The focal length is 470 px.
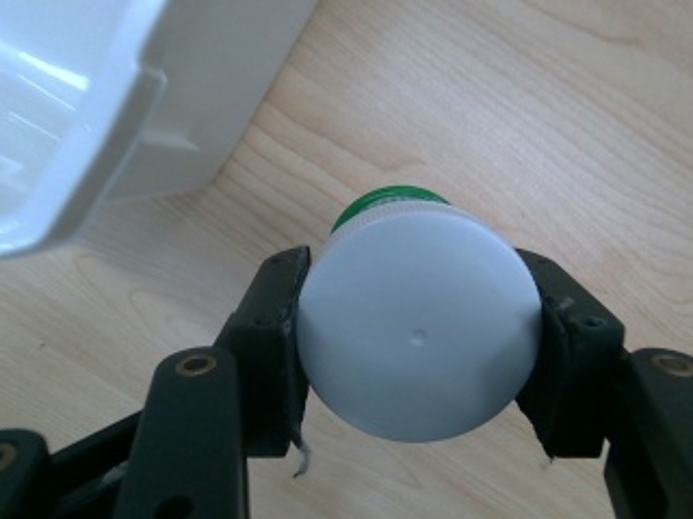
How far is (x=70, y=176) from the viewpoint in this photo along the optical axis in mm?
91

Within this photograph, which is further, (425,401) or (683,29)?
(683,29)

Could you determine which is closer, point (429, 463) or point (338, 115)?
point (338, 115)

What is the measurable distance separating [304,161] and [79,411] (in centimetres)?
16.6

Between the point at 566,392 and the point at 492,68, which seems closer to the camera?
the point at 566,392

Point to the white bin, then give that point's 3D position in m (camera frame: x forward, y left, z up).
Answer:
(40, 107), at (0.209, 0.133, 0.066)

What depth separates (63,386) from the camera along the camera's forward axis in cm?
23.5

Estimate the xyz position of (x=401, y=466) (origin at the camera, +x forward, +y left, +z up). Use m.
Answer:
(0.235, -0.028, -0.104)

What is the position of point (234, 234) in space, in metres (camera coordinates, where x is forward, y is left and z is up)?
(0.218, 0.051, 0.011)

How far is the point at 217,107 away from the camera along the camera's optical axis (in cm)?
16.5

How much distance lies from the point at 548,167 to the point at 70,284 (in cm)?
22.7

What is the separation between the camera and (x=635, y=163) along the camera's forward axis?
0.205 m

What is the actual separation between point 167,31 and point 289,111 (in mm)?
118

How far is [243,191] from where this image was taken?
8.43 inches

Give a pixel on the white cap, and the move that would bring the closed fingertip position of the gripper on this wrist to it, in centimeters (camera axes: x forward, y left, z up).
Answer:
[419,323], offset (-3.4, 0.2, -0.4)

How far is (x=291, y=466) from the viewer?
237 millimetres

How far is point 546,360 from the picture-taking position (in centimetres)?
7.7

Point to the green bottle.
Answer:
[390, 200]

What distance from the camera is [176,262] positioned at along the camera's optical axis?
0.726ft

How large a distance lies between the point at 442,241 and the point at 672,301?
7.80 inches
